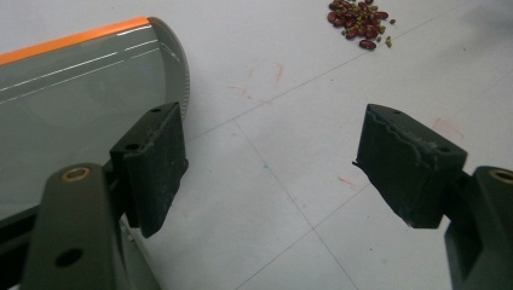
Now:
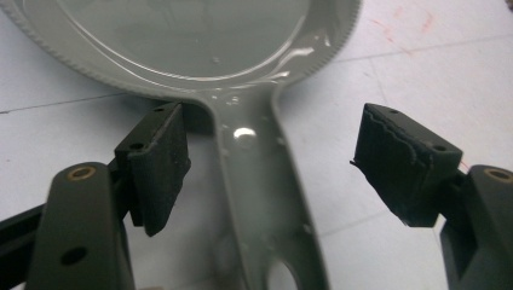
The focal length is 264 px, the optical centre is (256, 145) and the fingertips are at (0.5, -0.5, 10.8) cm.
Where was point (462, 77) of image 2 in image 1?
[323, 106]
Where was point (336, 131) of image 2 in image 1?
[215, 195]
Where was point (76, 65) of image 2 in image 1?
out of view
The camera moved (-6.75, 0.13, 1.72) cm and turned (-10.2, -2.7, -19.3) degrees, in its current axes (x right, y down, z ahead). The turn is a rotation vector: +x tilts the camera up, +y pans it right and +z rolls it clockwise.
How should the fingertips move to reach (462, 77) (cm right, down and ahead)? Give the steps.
In image 1: (323, 106)
Lens distortion: small
Corrected for the turn = (323, 106) rotated by (10.2, 2.7, 19.3) degrees = (357, 84)
Shift in x = 357 − 462 = -105 px
Pixels from centre = 357 − 256 = 101 px
Depth = (focal length × move right − pixels from centre × move ahead) / shift = (264 × (-6.75) − 101 × 1.72) / (-105) = (-1782 − 173.72) / (-105) = -1955.72 / (-105) = 18.6 cm
Right of the camera ≈ 14.7 cm
Down from the camera ≈ -4.8 cm
From the fingertips = (right, down, depth) − fingertips = (14.7, -4.8, 18.6) − (0.5, -0.5, 10.8) = (14.2, -4.3, 7.8) cm
Would the fingertips close on that exact spot? no
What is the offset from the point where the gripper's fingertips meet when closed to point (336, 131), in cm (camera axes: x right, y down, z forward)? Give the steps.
In image 1: (215, 195)
Lens distortion: small
Corrected for the turn = (215, 195) rotated by (10.2, 2.7, 19.3) degrees = (222, 134)
Shift in x = 222 − 336 = -114 px
Pixels from centre = 222 − 256 = -34 px
Depth = (focal length × move right − pixels from centre × move ahead) / shift = (264 × (-6.75) − (-34) × 1.72) / (-114) = (-1782 − (-58.48)) / (-114) = -1723.52 / (-114) = 15.1 cm
Right of the camera = (x − centre x) × depth / focal length = (336 − 256) × 15.1 / 264 = 4.6 cm
Down from the camera = (y − centre y) × depth / focal length = (131 − 145) × 15.1 / 264 = -0.8 cm
From the fingertips = (right, down, depth) − fingertips = (4.6, -0.8, 15.1) − (0.5, -0.5, 10.8) = (4.1, -0.3, 4.3) cm
Would the fingertips close on that exact spot? no
